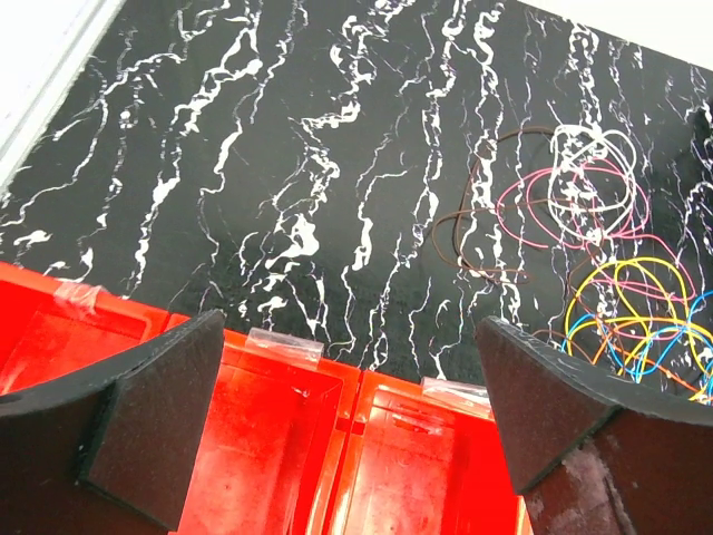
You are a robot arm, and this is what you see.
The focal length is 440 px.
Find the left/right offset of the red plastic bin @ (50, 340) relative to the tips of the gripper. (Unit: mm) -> 217 mm to the left
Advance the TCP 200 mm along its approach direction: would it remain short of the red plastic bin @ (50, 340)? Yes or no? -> no
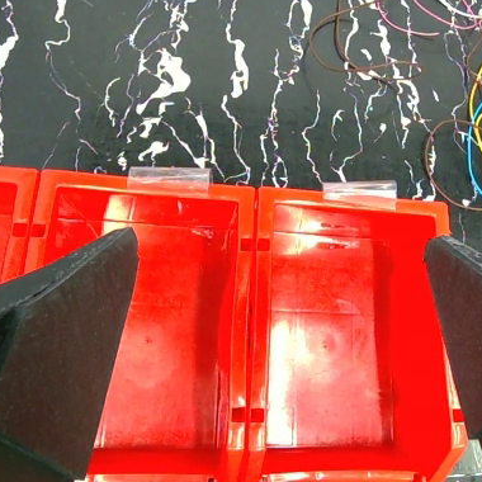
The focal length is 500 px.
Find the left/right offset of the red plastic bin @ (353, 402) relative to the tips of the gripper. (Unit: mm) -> 44 mm to the right
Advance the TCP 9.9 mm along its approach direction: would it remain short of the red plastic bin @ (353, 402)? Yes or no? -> yes
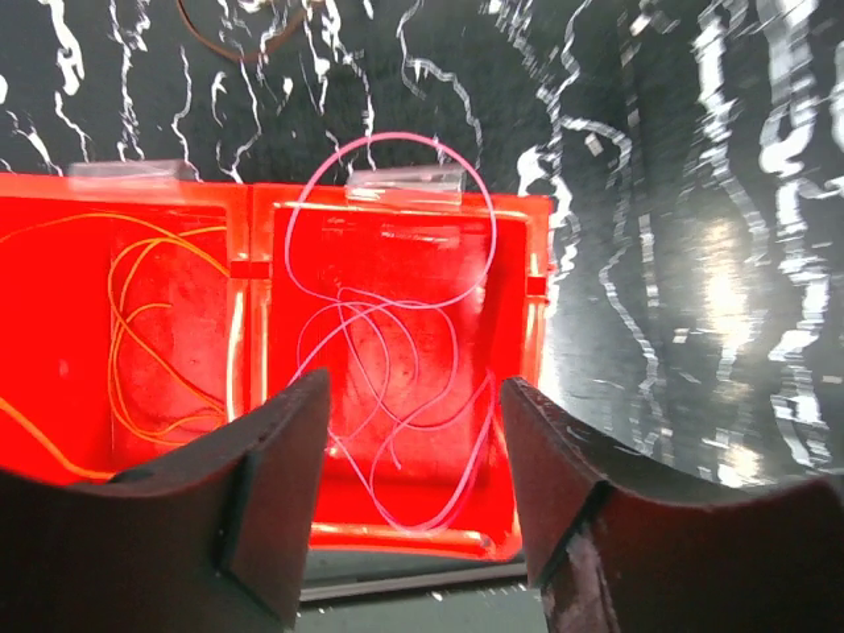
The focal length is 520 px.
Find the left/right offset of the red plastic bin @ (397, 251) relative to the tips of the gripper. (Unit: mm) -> 13 mm to the left
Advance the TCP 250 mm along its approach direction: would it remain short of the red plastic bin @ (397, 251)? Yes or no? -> no
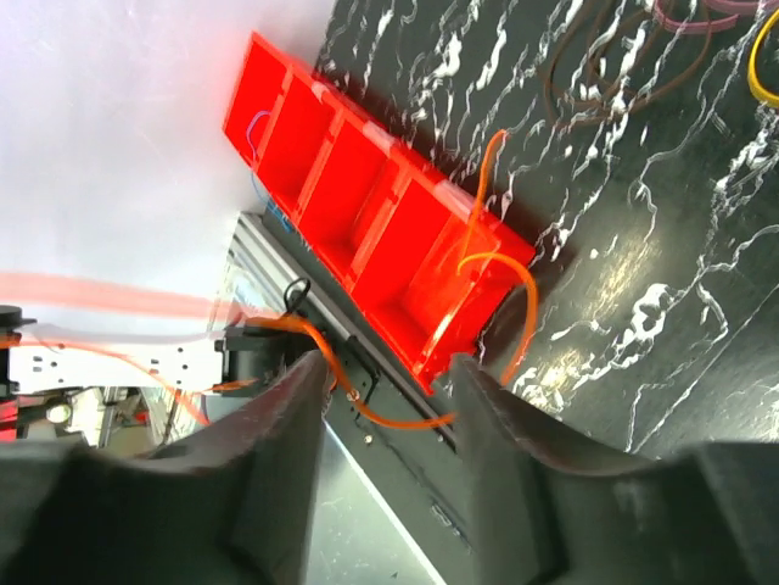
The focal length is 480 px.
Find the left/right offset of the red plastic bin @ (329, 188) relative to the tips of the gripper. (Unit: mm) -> 70 mm to the left
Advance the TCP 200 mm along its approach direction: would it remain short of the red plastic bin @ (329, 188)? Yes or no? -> yes
